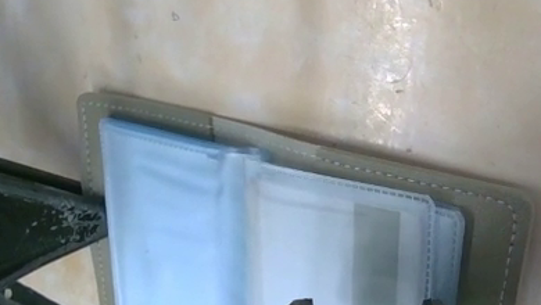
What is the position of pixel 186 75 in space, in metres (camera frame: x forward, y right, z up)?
(0.195, -0.024, 0.023)

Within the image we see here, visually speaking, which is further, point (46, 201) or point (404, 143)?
point (46, 201)

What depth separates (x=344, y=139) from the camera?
16.1 centimetres

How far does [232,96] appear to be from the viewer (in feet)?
0.606

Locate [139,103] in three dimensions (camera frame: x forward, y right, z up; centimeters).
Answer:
(21.2, -4.2, 1.5)

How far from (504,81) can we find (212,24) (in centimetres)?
8.9

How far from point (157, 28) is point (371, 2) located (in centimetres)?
7.7

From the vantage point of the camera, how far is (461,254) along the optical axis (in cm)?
13.9

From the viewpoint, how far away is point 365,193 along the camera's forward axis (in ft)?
0.495

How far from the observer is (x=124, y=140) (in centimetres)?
20.6

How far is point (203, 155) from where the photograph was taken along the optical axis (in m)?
0.182

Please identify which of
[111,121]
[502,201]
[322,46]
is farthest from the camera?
[111,121]

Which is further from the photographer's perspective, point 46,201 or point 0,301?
point 0,301

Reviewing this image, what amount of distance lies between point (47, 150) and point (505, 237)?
188 millimetres

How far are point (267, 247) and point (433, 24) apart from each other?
7.8 centimetres

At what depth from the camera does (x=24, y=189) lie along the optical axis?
0.213 metres

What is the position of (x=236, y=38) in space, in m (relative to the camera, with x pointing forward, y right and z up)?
(0.179, -0.008, 0.032)

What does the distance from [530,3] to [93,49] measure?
0.151 metres

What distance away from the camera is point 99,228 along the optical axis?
22.5cm

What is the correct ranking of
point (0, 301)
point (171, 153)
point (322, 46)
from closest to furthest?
point (322, 46), point (171, 153), point (0, 301)

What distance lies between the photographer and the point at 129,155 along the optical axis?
0.205 m

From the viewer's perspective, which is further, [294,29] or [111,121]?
[111,121]

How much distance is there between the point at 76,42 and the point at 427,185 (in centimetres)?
14.0
